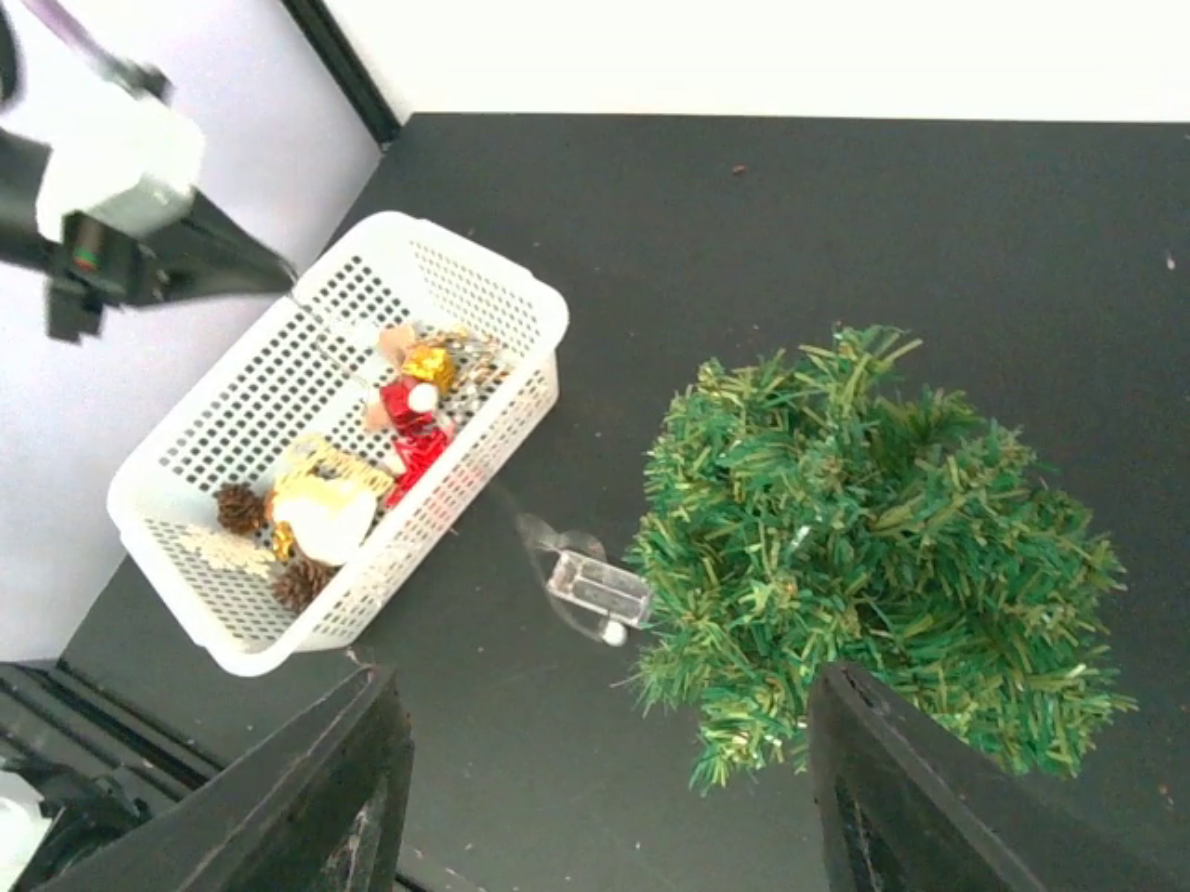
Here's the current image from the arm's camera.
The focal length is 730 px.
(1) Please estimate the real-world length of the basket near 540,307, taking its longest visible dimension. [metres] Number only.
Solution: 0.354
(2) Please tell me the depth of the basket near 540,307 as seen from the camera. [metres] Number only.
Solution: 0.550
(3) what's the real distance the basket near 540,307 to the battery box near 599,588
[metres] Number only.
Solution: 0.213
